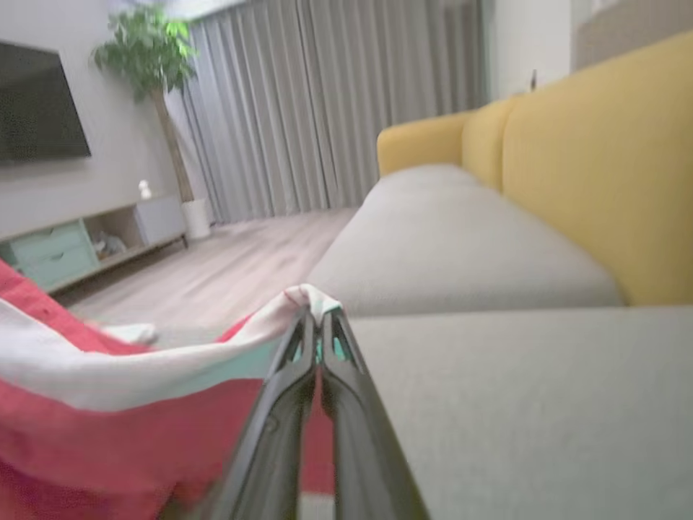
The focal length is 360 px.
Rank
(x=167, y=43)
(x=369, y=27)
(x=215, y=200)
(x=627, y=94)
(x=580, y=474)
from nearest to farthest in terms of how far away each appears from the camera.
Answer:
1. (x=580, y=474)
2. (x=627, y=94)
3. (x=167, y=43)
4. (x=369, y=27)
5. (x=215, y=200)

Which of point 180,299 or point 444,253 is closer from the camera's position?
point 444,253

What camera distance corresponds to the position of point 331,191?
392.6 cm

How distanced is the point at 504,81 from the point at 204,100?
9.605 ft

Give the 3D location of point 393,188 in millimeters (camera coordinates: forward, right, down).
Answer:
(1832, 230, -353)

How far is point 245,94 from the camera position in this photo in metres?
3.78

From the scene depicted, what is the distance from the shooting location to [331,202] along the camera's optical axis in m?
3.96

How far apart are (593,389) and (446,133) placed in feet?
8.79

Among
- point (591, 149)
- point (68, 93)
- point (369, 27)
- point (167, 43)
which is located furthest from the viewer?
point (369, 27)

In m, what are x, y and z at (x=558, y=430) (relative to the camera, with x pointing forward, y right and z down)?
(0.247, 0.146, 0.118)

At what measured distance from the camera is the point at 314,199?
3978mm

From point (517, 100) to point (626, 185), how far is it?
102.3 centimetres

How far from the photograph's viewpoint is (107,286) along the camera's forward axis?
7.722 ft

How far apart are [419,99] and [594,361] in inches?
142.68

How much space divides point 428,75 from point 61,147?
306.9cm

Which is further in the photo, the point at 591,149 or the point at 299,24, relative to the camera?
the point at 299,24

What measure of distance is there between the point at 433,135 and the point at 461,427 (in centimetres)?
273.5

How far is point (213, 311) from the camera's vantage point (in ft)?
5.28

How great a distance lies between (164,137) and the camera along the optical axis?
11.318ft

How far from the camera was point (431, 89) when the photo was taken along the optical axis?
11.496 feet

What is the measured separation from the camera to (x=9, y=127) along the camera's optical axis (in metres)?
1.98

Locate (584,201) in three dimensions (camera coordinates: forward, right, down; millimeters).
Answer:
(766, 479, -116)

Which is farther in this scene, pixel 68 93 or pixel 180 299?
pixel 68 93
